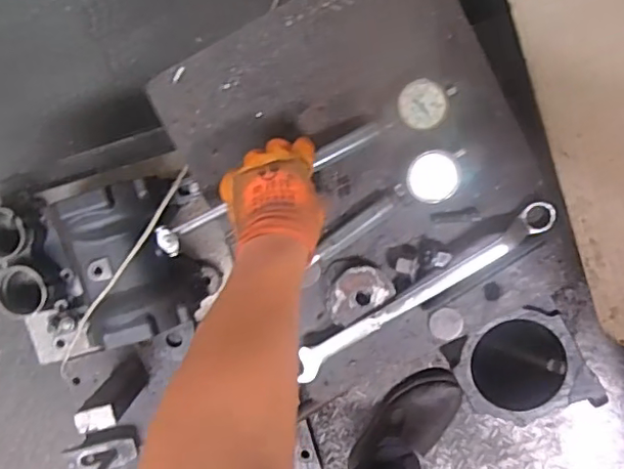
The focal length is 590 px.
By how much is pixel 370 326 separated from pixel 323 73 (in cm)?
28.8

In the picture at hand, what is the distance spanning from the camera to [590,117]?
0.513 metres

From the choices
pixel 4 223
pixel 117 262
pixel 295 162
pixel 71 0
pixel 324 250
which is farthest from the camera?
pixel 71 0

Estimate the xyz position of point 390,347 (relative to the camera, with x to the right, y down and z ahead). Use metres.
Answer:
(0.091, 0.131, 0.690)

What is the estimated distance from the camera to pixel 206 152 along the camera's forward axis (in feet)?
2.179

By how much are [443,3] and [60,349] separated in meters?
0.862

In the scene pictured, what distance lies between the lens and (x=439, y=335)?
0.678 m

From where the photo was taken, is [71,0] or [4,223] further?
[71,0]

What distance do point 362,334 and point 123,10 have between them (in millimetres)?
942

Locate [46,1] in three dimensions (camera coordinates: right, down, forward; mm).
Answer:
(-591, -518, 1322)

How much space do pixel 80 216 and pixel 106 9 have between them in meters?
0.589

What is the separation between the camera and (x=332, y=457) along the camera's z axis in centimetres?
112.3

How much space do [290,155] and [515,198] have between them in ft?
0.846

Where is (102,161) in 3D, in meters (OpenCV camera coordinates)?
(-0.379, -0.132, 1.075)

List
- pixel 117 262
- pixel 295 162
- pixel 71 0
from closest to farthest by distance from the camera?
1. pixel 295 162
2. pixel 117 262
3. pixel 71 0

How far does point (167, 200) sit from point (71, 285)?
26.7cm

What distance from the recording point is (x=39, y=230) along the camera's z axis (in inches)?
39.88

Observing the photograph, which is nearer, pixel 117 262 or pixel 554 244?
pixel 554 244

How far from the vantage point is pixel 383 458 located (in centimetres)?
99.3

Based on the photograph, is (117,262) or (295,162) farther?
(117,262)

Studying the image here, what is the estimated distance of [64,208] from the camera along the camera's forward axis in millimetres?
864

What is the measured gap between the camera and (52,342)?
1055 mm

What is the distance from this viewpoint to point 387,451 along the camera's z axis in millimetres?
998
